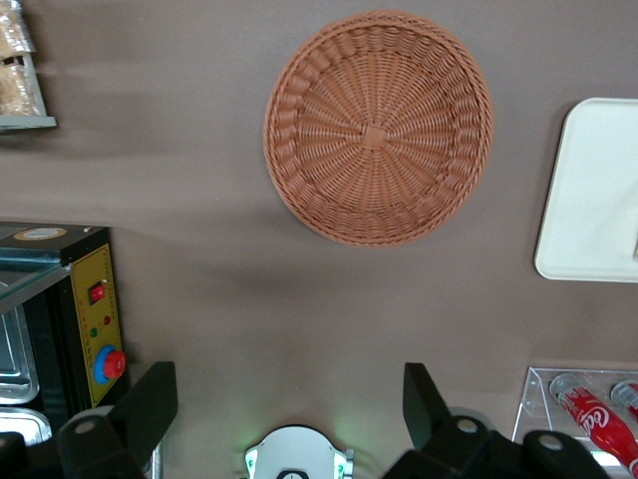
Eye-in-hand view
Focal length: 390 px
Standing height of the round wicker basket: 2.2 inches
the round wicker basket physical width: 11.3 inches
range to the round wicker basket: 21.1 inches
